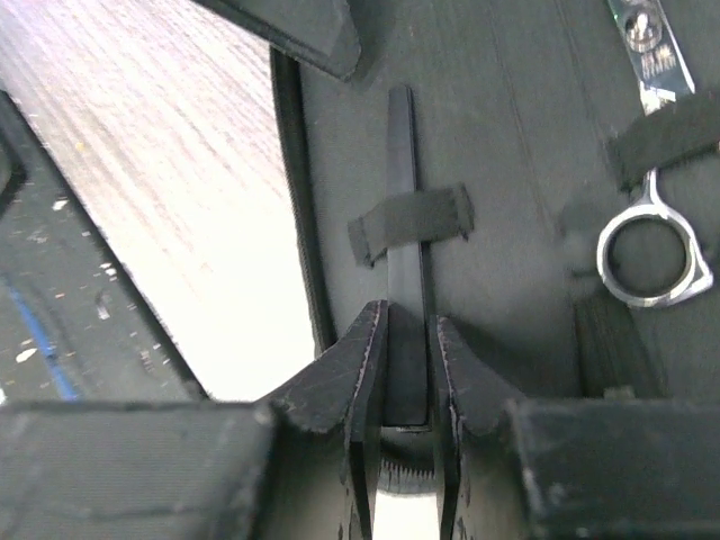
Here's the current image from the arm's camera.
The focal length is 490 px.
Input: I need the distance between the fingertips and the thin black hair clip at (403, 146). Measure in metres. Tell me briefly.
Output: Looks like 0.063 meters.
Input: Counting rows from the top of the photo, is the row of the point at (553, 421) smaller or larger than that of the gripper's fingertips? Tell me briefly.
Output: The row number is larger for the point at (553, 421).
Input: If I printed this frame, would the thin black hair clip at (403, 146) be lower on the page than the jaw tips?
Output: No.
